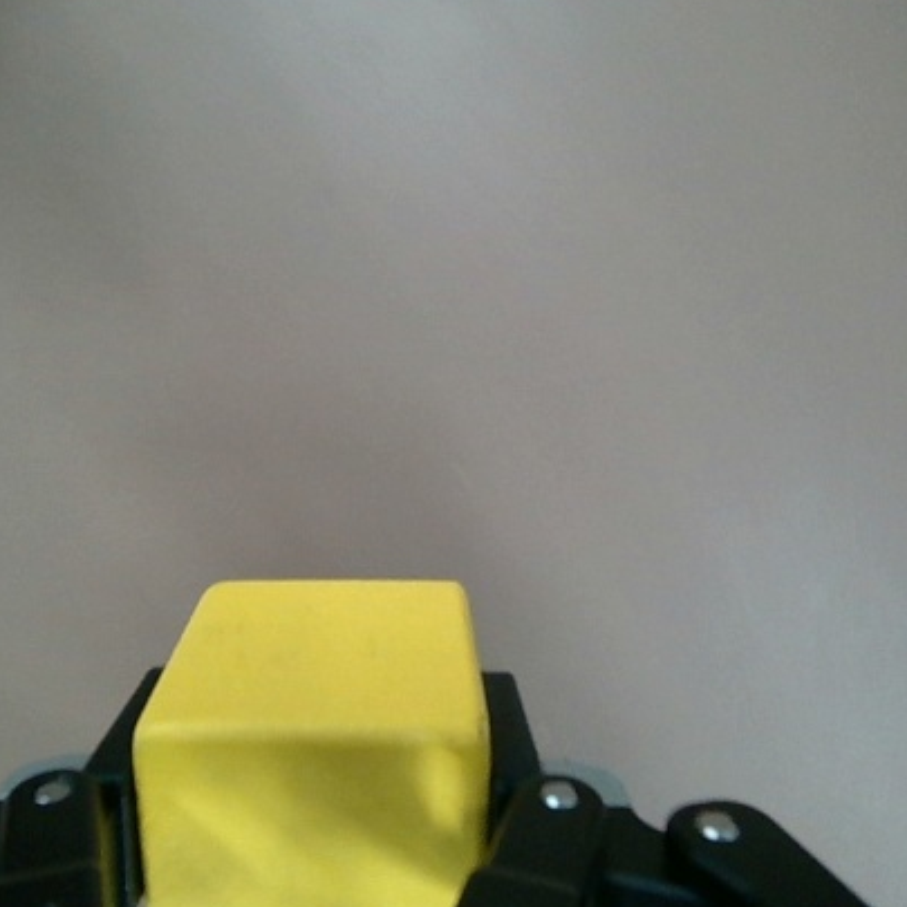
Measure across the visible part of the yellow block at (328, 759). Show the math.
Physical span ≈ 5.0 cm
Edges: (135, 759), (489, 759)
Span in pixels = 489 − 135 = 354 px
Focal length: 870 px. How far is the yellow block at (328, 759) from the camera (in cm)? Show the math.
Distance = focal length × physical span / span in pixels = 870 × 5.0 / 354 = 12.3 cm
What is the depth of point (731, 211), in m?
0.359
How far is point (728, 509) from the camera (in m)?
0.382
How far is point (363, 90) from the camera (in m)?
0.354
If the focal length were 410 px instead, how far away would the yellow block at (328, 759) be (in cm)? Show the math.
Distance = focal length × physical span / span in pixels = 410 × 5.0 / 354 = 5.8 cm
